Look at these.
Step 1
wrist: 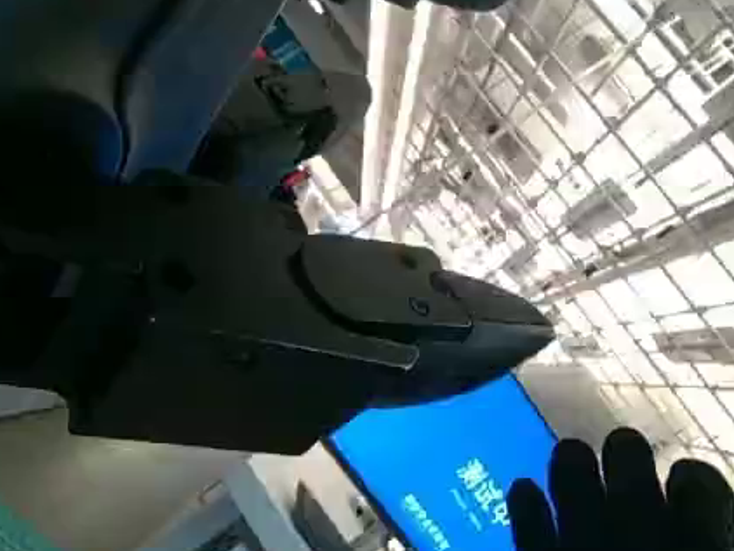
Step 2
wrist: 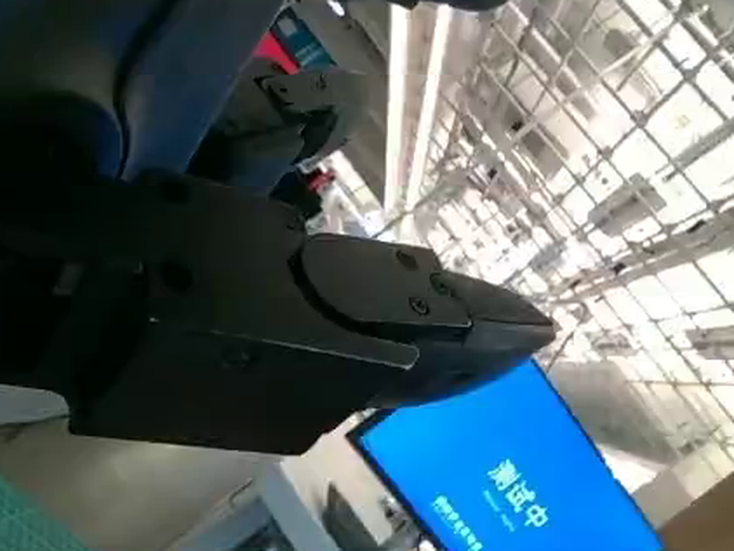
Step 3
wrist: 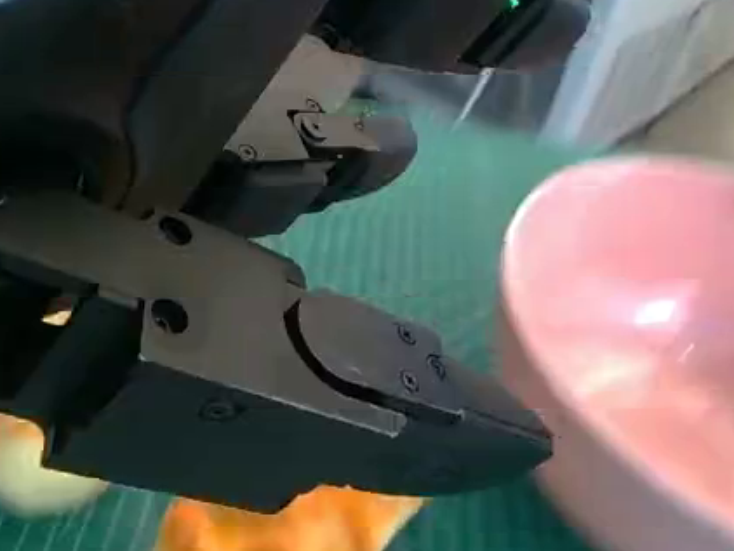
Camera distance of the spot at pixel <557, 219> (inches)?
Around 11.0 inches.
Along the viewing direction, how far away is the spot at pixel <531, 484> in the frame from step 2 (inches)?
Around 48.5 inches.
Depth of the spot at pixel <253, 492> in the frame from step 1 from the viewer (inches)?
Around 41.3 inches.
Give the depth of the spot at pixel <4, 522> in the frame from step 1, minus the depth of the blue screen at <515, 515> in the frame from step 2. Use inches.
-30.7 inches.
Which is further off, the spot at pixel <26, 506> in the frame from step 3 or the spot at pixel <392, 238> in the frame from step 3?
The spot at pixel <392, 238> in the frame from step 3.
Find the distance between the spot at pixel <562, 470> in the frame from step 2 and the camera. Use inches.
Around 49.1 inches.
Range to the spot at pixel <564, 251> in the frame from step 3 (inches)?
Around 11.4 inches.
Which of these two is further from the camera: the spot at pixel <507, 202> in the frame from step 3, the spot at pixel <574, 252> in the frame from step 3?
The spot at pixel <507, 202> in the frame from step 3.
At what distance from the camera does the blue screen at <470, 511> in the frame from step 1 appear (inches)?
Around 48.3 inches.
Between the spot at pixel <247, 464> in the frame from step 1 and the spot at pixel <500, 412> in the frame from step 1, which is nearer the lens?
The spot at pixel <247, 464> in the frame from step 1.
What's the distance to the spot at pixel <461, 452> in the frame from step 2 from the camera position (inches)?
Around 47.3 inches.
